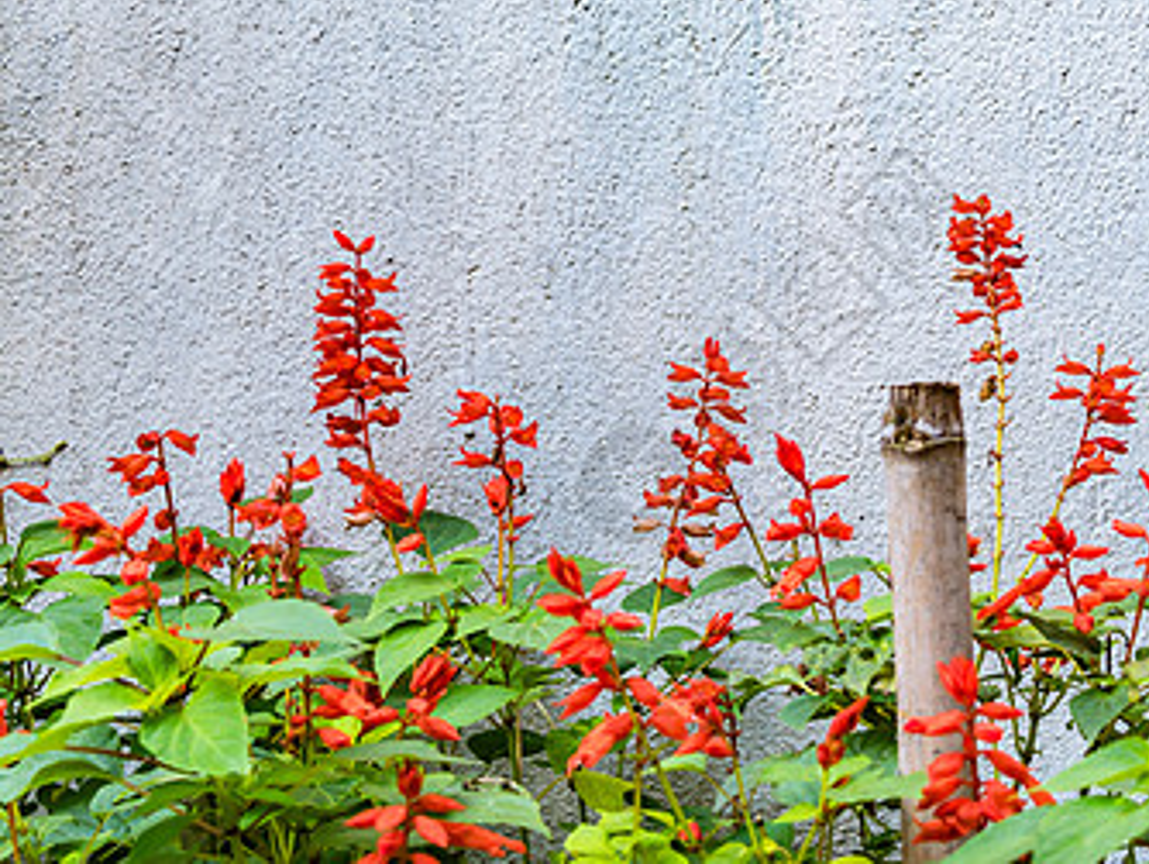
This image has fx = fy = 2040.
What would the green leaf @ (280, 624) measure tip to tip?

3.1 inches.

